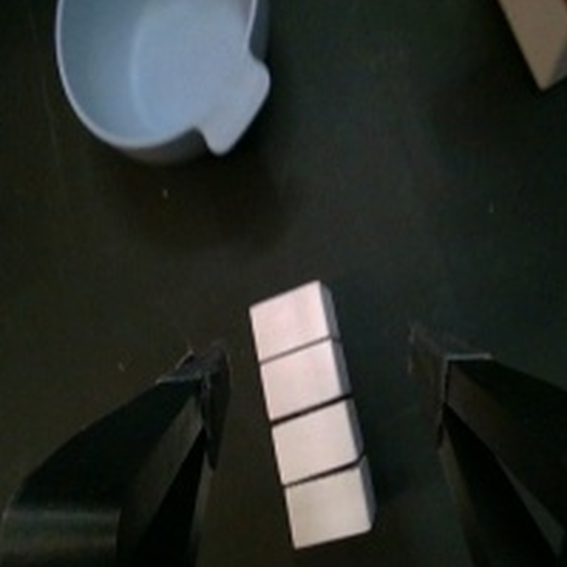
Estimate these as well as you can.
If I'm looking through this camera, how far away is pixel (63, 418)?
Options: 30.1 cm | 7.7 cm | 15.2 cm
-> 30.1 cm
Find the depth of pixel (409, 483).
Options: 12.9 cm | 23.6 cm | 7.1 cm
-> 23.6 cm
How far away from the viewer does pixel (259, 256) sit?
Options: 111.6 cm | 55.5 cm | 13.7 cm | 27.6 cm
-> 27.6 cm
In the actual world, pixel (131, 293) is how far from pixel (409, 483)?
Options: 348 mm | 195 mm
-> 195 mm
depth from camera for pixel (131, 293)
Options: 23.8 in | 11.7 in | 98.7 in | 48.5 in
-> 11.7 in
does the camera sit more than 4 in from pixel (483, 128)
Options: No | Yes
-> Yes
